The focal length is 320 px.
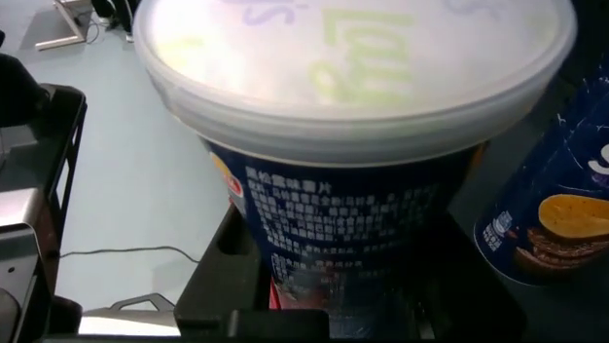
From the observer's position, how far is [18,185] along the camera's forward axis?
1.291 ft

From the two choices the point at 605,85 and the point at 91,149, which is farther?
the point at 91,149

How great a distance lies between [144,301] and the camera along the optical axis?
110.7 cm

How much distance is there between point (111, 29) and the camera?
8.043ft

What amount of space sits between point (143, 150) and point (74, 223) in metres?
0.441

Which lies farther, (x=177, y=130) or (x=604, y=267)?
(x=177, y=130)

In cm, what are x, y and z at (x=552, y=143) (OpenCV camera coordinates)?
(12.8, -1.4, 16.3)

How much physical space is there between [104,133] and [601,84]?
198.9cm

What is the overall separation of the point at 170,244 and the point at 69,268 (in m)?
0.401

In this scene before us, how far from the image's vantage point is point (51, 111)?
476 mm

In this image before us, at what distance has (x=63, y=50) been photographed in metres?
2.339

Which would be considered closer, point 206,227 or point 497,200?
point 497,200

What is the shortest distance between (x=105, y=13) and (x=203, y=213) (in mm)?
2038

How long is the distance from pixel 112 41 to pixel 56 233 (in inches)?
97.24

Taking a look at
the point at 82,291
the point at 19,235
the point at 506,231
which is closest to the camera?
the point at 506,231

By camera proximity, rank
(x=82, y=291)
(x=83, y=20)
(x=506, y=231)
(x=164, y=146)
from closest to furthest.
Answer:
(x=506, y=231), (x=82, y=291), (x=164, y=146), (x=83, y=20)

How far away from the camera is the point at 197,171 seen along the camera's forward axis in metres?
1.457

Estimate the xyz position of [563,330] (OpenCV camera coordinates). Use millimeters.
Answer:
(168, 103, 204)

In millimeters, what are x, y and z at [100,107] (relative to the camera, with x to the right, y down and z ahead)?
(-1197, -374, 1844)

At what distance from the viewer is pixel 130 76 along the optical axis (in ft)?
6.609

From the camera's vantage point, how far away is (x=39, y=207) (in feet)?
1.255

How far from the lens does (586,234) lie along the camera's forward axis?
0.169 meters

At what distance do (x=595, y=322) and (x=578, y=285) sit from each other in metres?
0.023
